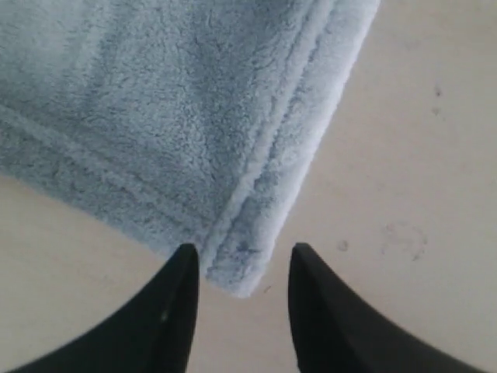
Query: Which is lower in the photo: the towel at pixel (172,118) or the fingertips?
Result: the fingertips
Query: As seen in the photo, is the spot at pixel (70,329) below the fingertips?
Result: yes
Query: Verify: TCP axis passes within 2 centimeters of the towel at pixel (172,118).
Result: no
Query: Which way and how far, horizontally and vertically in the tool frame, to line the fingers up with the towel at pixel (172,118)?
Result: left 2.6 centimeters, then up 4.2 centimeters
